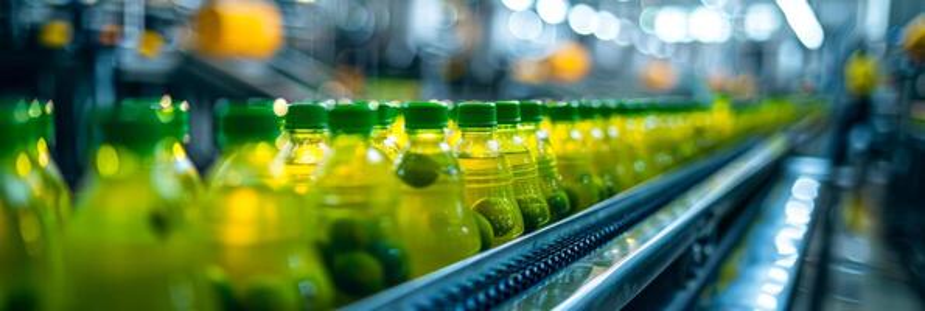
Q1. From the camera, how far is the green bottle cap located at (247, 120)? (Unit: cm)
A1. Estimated at 84.1 centimeters.

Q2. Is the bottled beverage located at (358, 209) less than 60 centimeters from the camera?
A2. no

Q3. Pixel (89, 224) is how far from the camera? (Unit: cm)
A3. Its depth is about 75.1 centimeters.

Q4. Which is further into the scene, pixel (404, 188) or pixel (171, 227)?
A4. I think pixel (404, 188).

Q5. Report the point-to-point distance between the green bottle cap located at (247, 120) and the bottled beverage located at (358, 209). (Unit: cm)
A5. About 13.9 centimeters apart.

